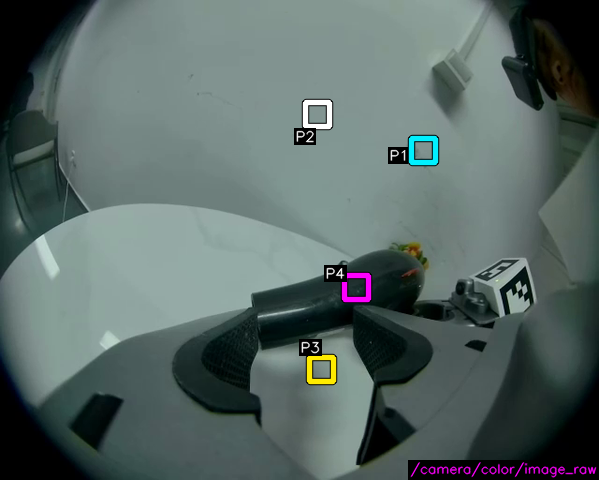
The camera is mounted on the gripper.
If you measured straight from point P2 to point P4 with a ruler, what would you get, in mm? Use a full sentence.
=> The distance separating point P2 and point P4 is roughly 306 mm.
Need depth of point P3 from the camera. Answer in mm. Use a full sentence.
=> The distance between the lens and point P3 is 137 mm.
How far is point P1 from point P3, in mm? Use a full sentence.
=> The actual distance between point P1 and point P3 is close to 454 mm.
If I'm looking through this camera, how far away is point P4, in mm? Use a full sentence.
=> Seen from the camera, point P4 lies at a depth of 103 mm.
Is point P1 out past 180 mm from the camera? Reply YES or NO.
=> YES
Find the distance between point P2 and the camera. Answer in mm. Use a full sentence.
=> From where the picture was taken, point P2 is about 221 mm away.
